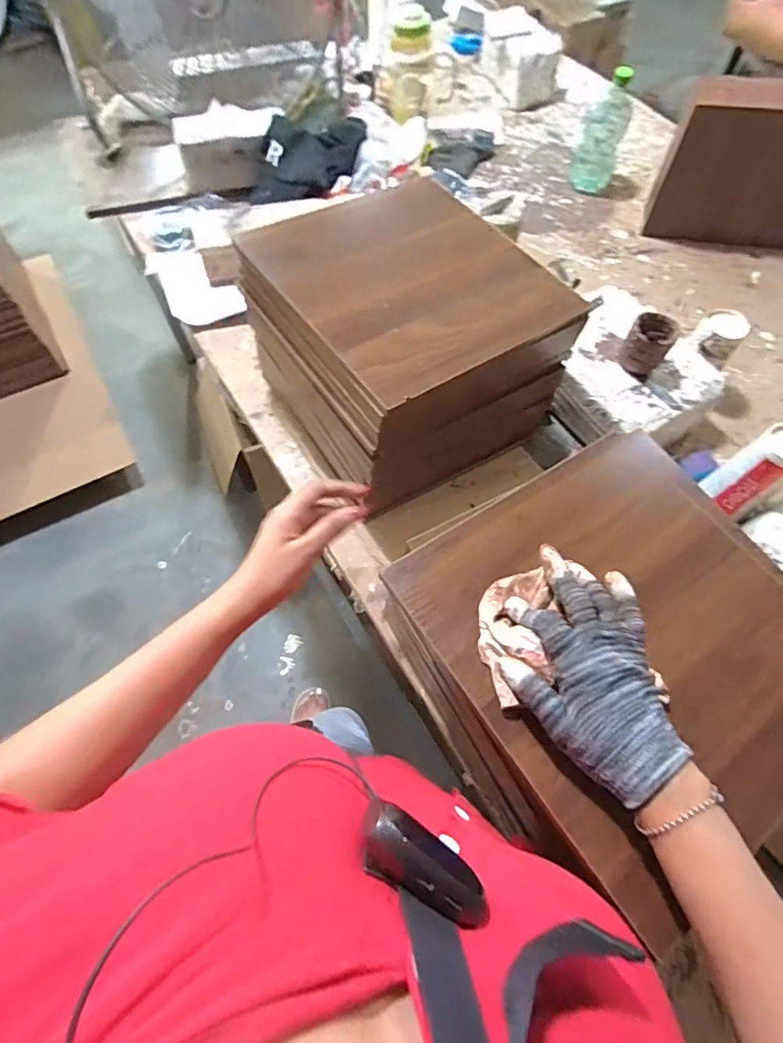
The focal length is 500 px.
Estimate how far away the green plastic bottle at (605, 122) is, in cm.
102.4
